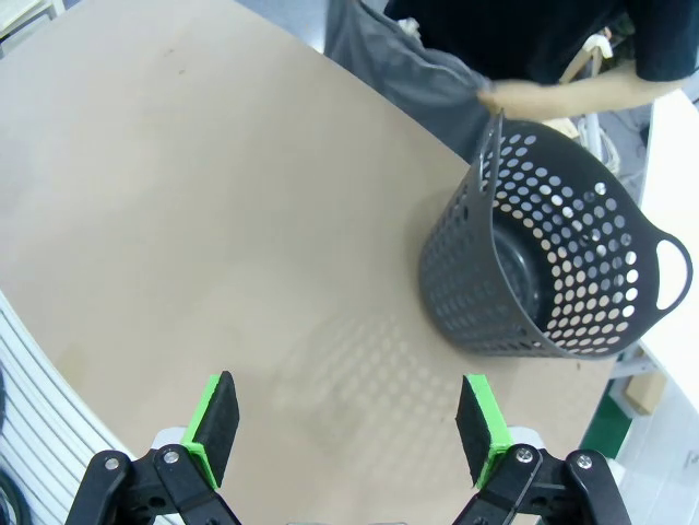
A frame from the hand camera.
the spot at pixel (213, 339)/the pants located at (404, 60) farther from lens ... The pants located at (404, 60).
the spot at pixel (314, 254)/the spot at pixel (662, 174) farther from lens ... The spot at pixel (662, 174).
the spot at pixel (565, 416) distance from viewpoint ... 0.494 m.
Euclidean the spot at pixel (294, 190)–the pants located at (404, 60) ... 0.270 m.
